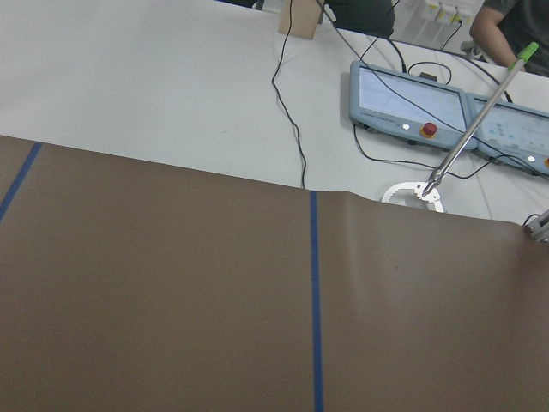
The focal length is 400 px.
The image puts the surface at (x=42, y=295) at a depth of 441mm.
The distance between the camera and the surface at (x=142, y=99) comes out to 791mm.
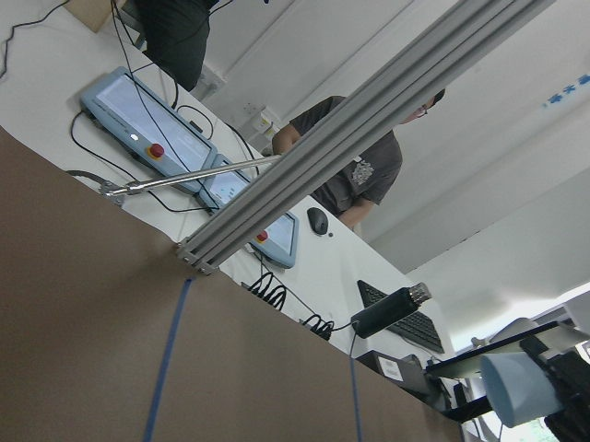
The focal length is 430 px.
The image puts the surface at (x=469, y=195) at a depth of 2459mm.
The distance between the camera and the surface at (x=48, y=145) comes out to 753mm.
